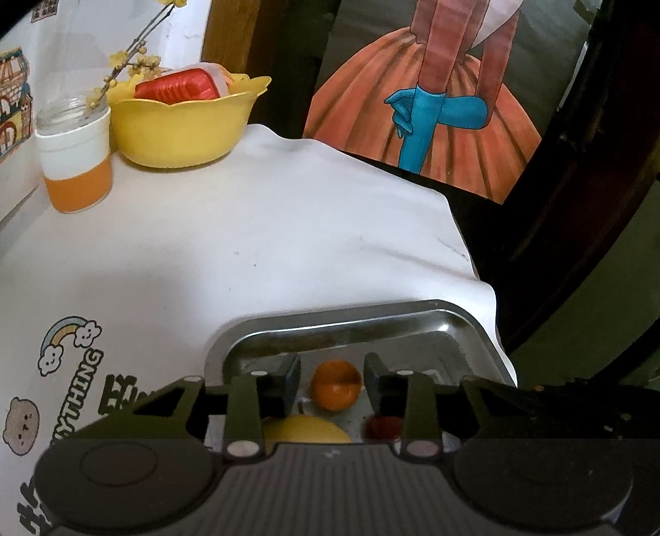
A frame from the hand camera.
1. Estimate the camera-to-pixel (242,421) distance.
7.1 cm.
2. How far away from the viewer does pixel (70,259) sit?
18.8 cm.
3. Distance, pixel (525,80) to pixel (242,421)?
85.4 cm.
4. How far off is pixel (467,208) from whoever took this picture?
80.7 cm.
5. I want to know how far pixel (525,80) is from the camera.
50.7 cm.
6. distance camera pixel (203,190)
29.7 cm.
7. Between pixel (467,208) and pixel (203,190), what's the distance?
74.6 cm.
